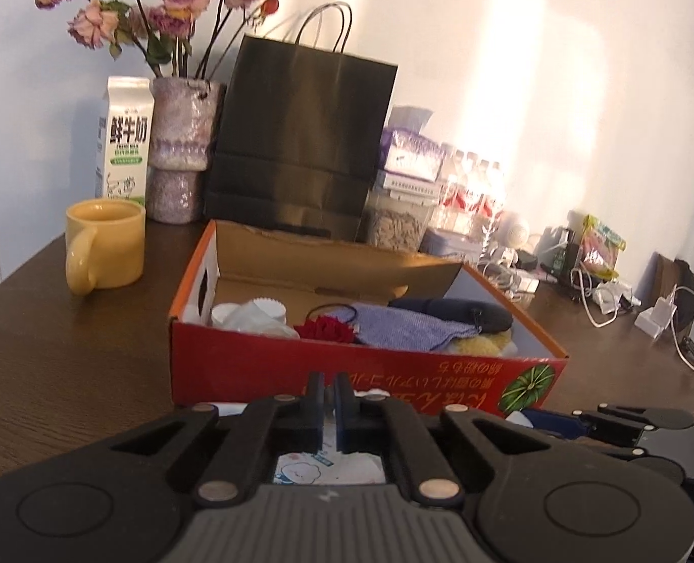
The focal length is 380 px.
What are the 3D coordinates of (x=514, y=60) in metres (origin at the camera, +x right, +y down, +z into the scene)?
(0.369, -0.479, 0.659)

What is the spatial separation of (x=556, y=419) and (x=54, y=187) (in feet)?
2.910

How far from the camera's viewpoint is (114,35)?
1.242 feet

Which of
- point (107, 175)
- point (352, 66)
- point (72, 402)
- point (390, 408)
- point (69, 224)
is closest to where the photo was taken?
point (390, 408)

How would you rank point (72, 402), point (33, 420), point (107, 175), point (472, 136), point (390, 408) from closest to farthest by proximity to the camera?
point (390, 408) < point (33, 420) < point (72, 402) < point (107, 175) < point (472, 136)

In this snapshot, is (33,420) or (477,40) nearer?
(33,420)

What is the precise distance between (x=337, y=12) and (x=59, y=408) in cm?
72.1

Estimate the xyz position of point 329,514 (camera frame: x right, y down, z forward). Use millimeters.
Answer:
(-3, 37, 52)

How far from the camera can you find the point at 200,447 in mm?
75

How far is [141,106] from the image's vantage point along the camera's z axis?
17.62 inches

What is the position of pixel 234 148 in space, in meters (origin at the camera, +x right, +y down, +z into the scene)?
(-0.176, -0.210, 0.550)

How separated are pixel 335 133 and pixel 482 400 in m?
0.454

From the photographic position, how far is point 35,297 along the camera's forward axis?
0.291 metres

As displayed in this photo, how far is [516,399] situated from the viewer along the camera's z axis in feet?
0.983

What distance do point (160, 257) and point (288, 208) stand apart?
0.754ft

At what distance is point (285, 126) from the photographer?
1.817 ft

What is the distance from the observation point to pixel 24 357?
0.722ft

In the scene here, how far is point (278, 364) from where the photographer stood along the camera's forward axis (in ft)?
0.753

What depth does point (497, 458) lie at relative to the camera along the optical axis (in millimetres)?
66

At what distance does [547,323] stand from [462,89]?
48.1 centimetres

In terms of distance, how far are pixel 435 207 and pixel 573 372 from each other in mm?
389

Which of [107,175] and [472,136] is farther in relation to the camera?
[472,136]
